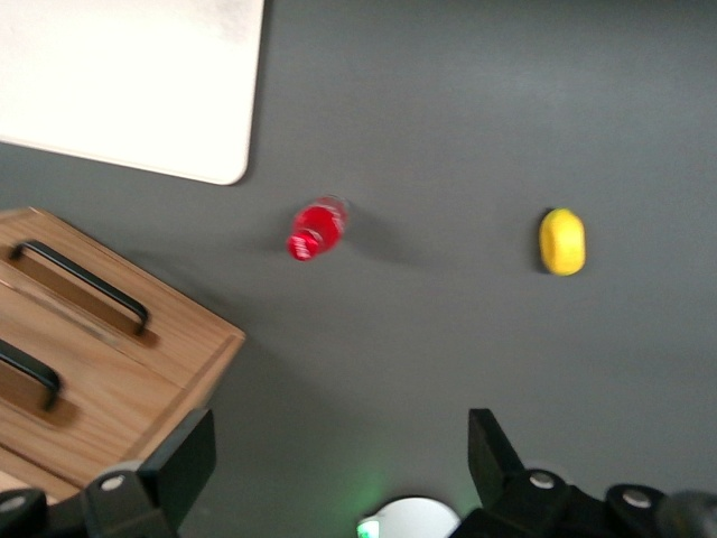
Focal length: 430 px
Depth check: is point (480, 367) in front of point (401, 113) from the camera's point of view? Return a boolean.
false
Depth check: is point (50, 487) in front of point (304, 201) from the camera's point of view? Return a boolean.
true
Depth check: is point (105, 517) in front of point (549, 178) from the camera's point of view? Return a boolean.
true
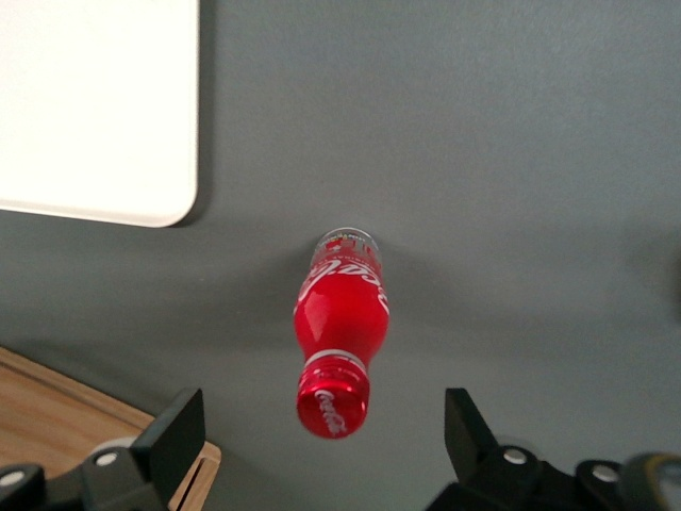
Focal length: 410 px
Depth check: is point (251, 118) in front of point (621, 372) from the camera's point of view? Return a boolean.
true
